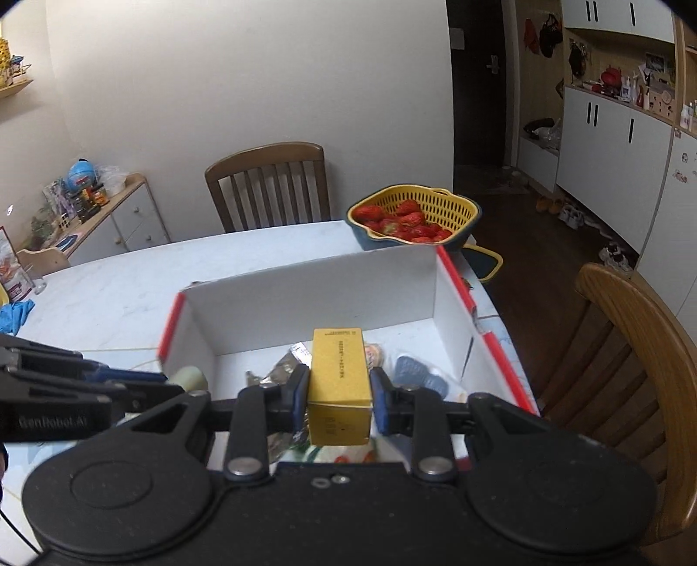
The yellow box at (340, 383) is at a depth of 0.138 meters.
Looking through the camera, the point at (292, 240) is about 0.580 meters away.
The distance between the camera and the point at (564, 115) comes out to 1.629 meters.
The camera sees the point at (161, 146) at a depth of 1.075 meters.
The point at (101, 426) has a depth from the camera of 0.097 meters.
The distance between the lens and the point at (597, 379) is 0.417 meters.
